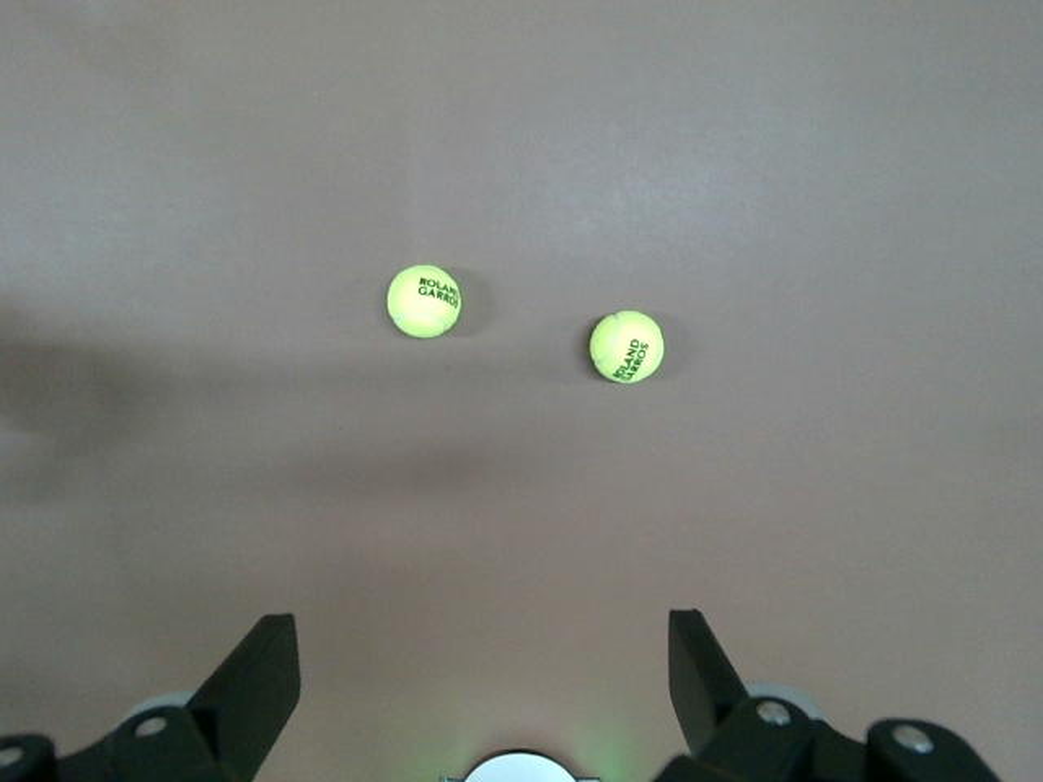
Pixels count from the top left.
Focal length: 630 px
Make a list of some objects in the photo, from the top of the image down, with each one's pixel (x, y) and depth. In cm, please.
1. yellow tennis ball: [424, 302], 56.8 cm
2. yellow tennis ball: [624, 346], 57.3 cm

